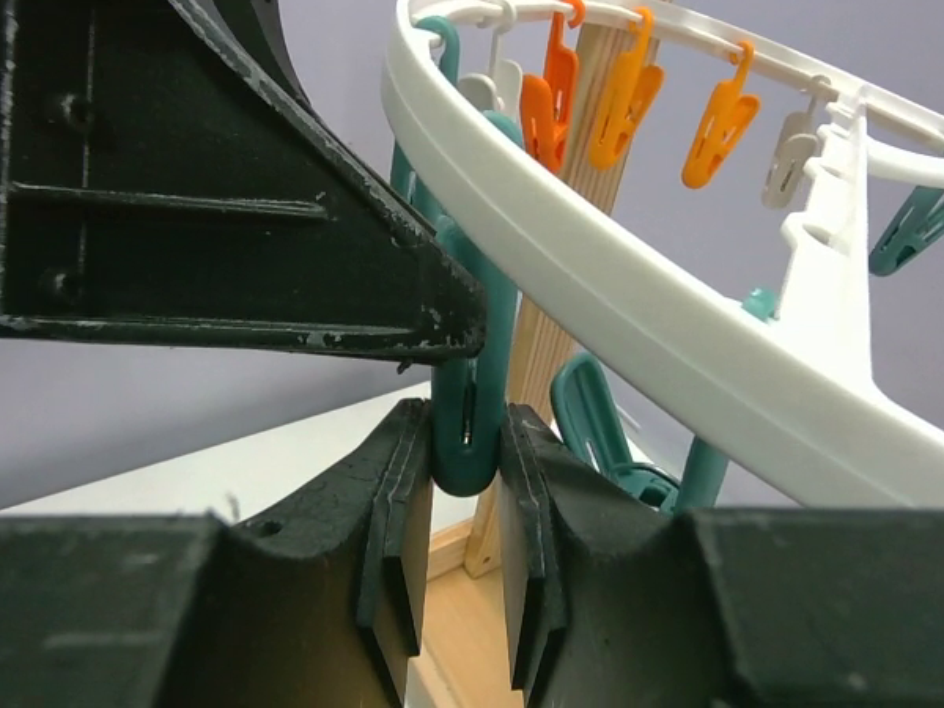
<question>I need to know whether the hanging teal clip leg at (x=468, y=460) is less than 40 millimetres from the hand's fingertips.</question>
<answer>Yes</answer>
